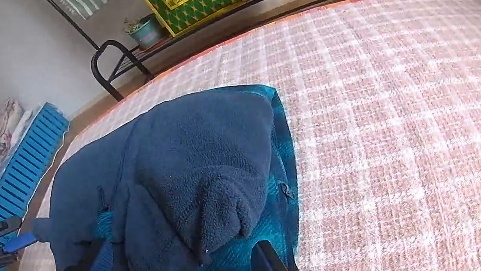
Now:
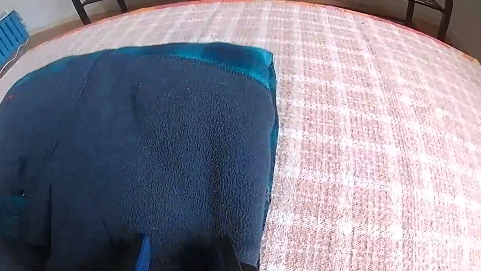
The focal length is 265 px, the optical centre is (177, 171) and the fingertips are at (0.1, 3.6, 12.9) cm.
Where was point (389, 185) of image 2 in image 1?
[401, 154]
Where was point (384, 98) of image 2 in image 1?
[378, 76]
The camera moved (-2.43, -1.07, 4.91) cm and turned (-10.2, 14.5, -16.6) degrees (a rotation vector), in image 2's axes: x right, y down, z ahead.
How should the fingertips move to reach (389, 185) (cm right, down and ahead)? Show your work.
Match in image 1: (401, 154)
Lens distortion: noticeable, but triangulation still works here
Corrected for the turn = (401, 154) rotated by (10.2, -14.5, 16.6) degrees = (309, 160)
Parallax in x = 309 - 389 = -80 px
Pixels from centre = 309 - 177 = 132 px
Depth = (focal length · move right - pixels from centre · move ahead) / parallax = (265 · (-2.43) - 132 · 4.91) / (-80) = (-643.95 - 648.12) / (-80) = -1292.07 / (-80) = 16.2 cm
Right of the camera ≈ 17.0 cm
Down from the camera ≈ 1.2 cm
From the fingertips = (right, down, depth) - fingertips = (17.0, 1.2, 16.2) - (0.1, 3.6, 12.9) = (16.9, -2.4, 3.3) cm
Would the fingertips close on that exact spot? no
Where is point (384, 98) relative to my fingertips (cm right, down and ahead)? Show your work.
Match in image 1: (378, 76)
Lens distortion: noticeable, but triangulation still works here
Corrected for the turn = (378, 76) rotated by (10.2, -14.5, 16.6) degrees = (318, 87)
Parallax in x = 318 - 384 = -66 px
Pixels from centre = 318 - 177 = 141 px
Depth = (focal length · move right - pixels from centre · move ahead) / parallax = (265 · (-2.43) - 141 · 4.91) / (-66) = (-643.95 - 692.31) / (-66) = -1336.26 / (-66) = 20.2 cm
Right of the camera ≈ 21.2 cm
Down from the camera ≈ -7.5 cm
From the fingertips = (right, down, depth) - fingertips = (21.2, -7.5, 20.2) - (0.1, 3.6, 12.9) = (21.1, -11.1, 7.3) cm
Would the fingertips close on that exact spot? no
